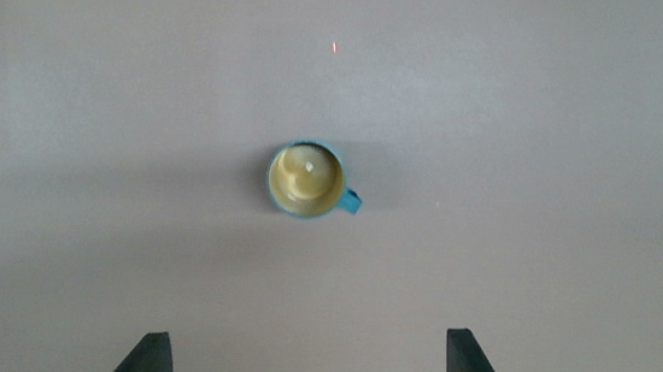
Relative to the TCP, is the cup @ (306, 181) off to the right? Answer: No
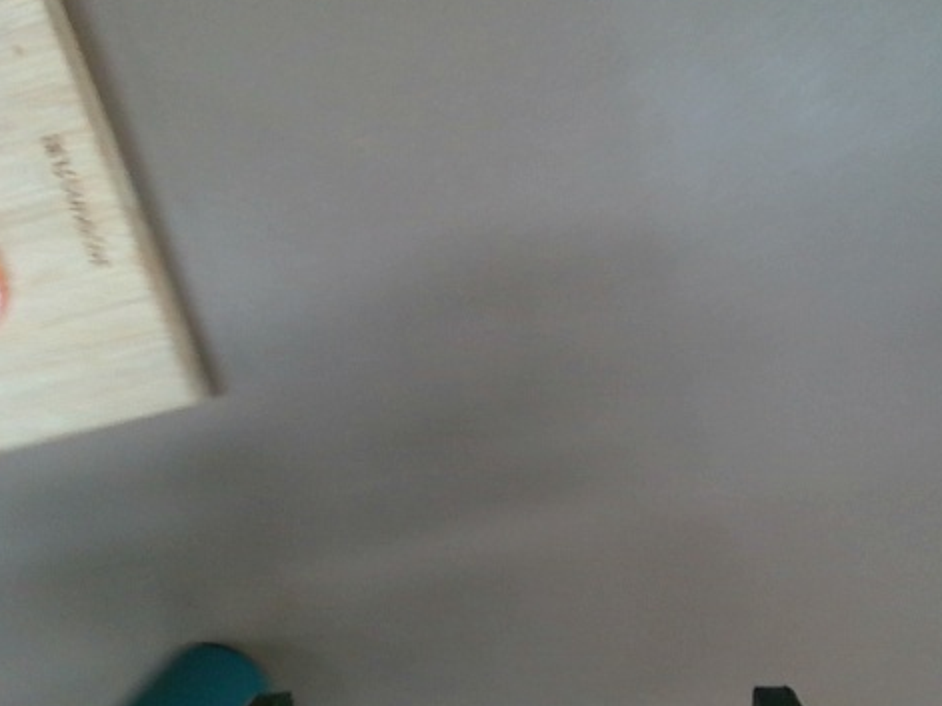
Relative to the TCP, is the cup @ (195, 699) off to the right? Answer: No
